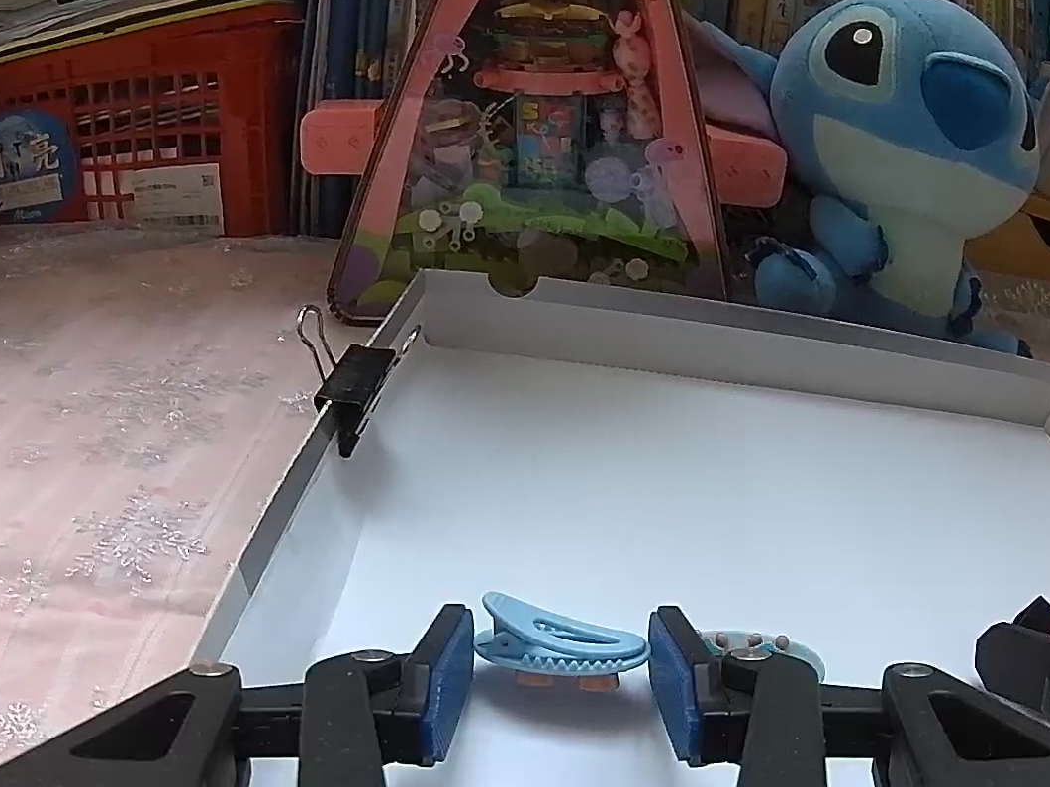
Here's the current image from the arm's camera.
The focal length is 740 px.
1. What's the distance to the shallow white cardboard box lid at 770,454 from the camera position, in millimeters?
It's roughly 259 millimeters from the lens.
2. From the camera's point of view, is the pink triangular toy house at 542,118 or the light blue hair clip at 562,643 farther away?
My answer is the pink triangular toy house.
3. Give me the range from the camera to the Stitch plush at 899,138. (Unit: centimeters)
The depth is 27.9 centimeters.
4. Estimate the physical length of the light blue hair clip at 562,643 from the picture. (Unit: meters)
Probably 0.032 meters.
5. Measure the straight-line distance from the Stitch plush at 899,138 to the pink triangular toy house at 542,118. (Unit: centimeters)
The distance is about 15.6 centimeters.
